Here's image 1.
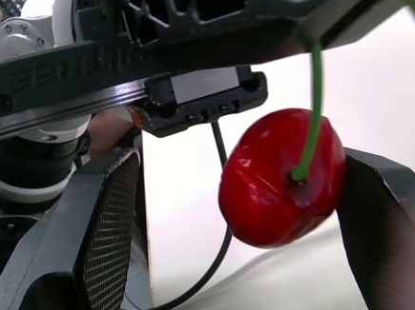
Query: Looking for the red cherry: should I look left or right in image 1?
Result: right
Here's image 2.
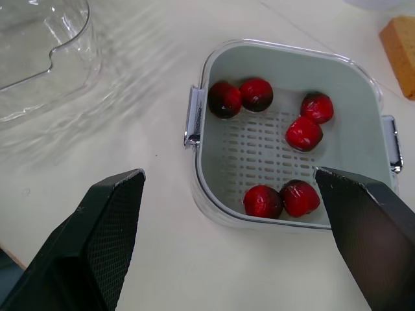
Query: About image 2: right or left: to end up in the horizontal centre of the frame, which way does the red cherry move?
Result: left
